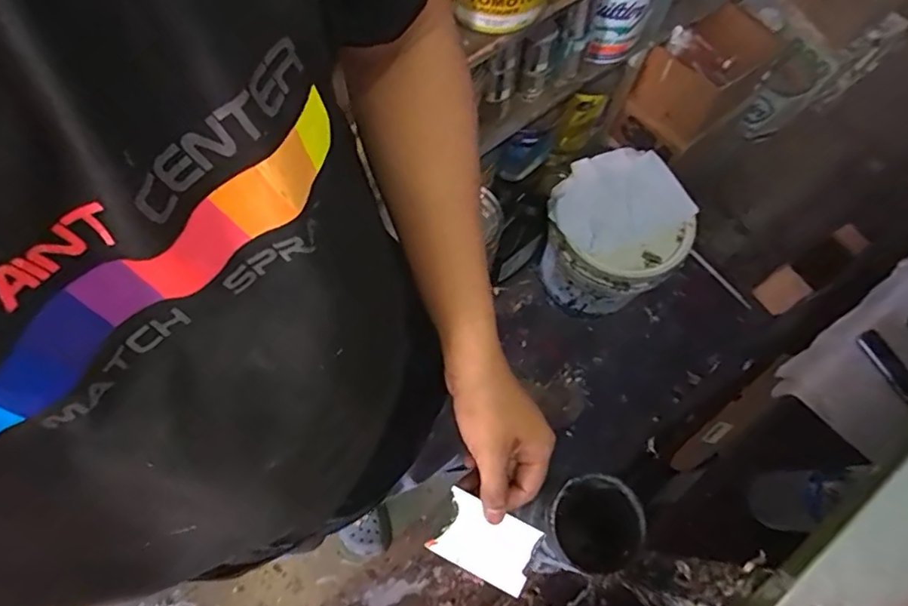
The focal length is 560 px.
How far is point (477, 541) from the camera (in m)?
0.424
